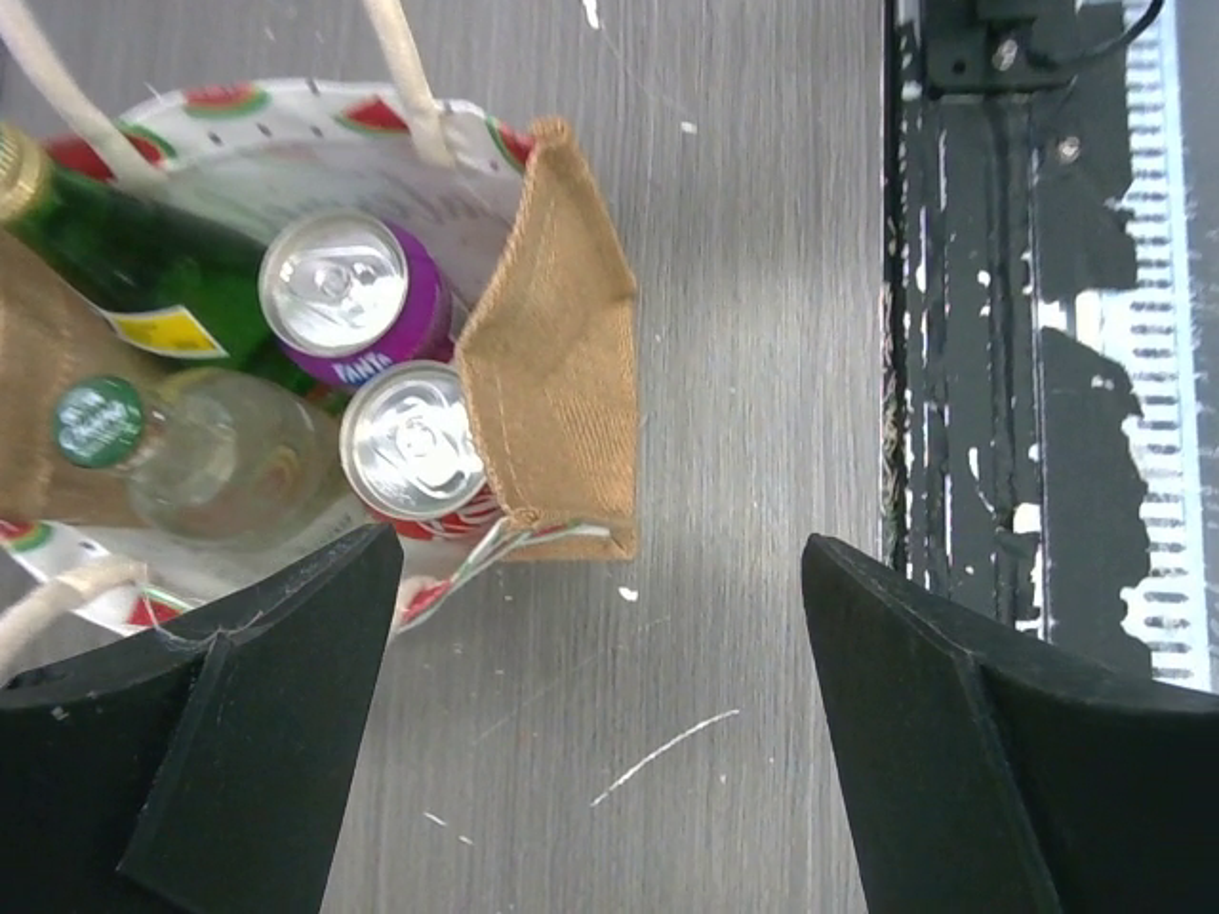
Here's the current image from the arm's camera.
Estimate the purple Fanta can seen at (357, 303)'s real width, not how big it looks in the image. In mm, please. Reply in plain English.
The span of the purple Fanta can seen at (357, 303) from edge to edge is 62 mm.
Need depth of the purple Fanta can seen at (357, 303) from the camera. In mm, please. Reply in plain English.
The purple Fanta can seen at (357, 303) lies at roughly 259 mm from the camera.
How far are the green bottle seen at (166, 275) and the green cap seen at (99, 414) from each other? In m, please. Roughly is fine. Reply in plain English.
The green cap seen at (99, 414) lies at a distance from the green bottle seen at (166, 275) of about 0.07 m.
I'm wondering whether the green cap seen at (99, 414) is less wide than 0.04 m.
yes
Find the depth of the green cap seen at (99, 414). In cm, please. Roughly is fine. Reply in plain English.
In camera coordinates, the green cap seen at (99, 414) has a depth of 20 cm.
